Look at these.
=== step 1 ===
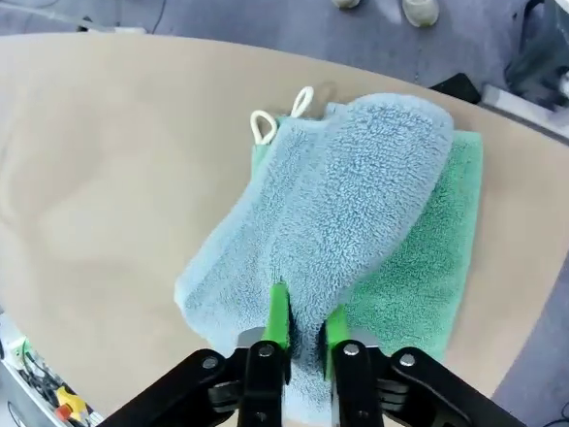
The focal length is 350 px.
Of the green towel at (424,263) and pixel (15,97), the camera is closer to the green towel at (424,263).
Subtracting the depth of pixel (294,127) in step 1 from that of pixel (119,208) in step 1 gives 13.3 cm.
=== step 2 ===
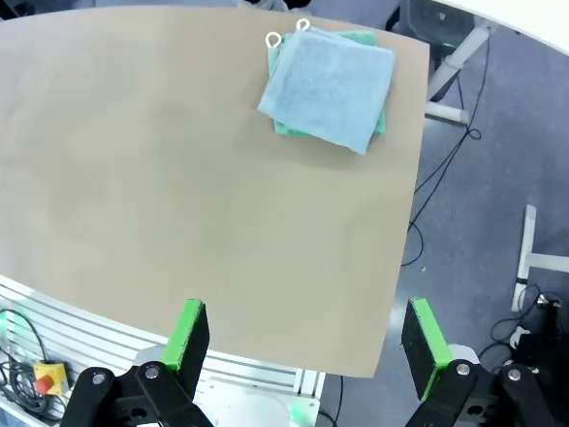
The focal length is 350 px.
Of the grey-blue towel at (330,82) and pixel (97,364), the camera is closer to the grey-blue towel at (330,82).
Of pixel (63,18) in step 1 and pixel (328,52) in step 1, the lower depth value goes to pixel (328,52) in step 1.
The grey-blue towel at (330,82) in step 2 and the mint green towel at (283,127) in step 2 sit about 10.6 cm from each other.
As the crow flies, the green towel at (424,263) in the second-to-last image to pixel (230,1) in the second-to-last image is 142.3 cm.
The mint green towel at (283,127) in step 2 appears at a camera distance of 54.6 cm.
